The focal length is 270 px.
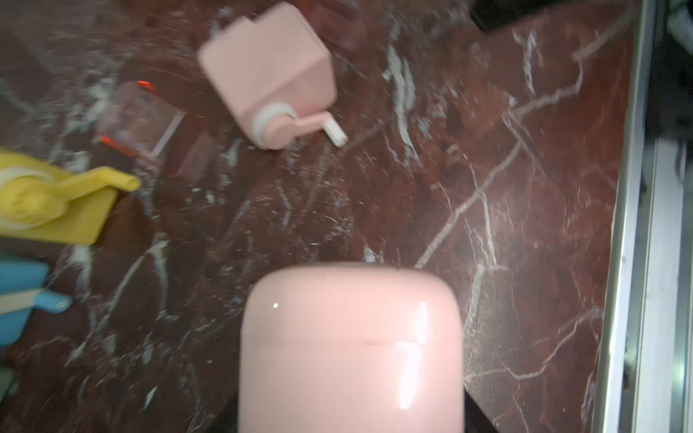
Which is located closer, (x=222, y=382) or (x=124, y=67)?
(x=222, y=382)

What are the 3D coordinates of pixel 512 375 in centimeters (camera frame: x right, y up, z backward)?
(11.5, -10.3, -18.9)

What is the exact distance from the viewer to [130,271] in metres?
0.220

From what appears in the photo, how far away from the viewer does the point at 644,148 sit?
0.215m

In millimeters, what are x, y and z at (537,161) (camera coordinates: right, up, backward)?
(153, 41, -219)

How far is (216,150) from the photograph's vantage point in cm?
23.8

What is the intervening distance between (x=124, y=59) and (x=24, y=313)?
8.55 inches

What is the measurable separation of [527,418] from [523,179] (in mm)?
159

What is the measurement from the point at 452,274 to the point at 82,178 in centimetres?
26.6

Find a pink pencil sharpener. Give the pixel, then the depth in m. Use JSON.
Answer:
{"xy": [351, 355], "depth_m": 0.058}

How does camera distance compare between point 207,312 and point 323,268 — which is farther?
point 207,312

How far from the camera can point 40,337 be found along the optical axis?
214 mm

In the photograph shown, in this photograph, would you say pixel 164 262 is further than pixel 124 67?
No

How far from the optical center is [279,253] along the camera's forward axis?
0.216 meters

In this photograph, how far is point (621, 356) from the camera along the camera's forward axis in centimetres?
18.7

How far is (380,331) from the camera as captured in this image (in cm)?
5.9

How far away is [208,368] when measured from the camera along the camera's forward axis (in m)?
0.202

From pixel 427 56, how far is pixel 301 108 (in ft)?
0.406
